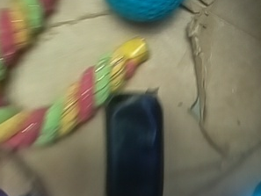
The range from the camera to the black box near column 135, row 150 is 11.4cm.
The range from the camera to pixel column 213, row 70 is 14.7cm.
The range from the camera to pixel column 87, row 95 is 13.6cm.
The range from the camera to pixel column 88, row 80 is 13.6cm.
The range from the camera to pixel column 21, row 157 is 14.4cm.
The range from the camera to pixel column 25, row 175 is 14.5cm.
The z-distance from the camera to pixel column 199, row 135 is 15.1cm.
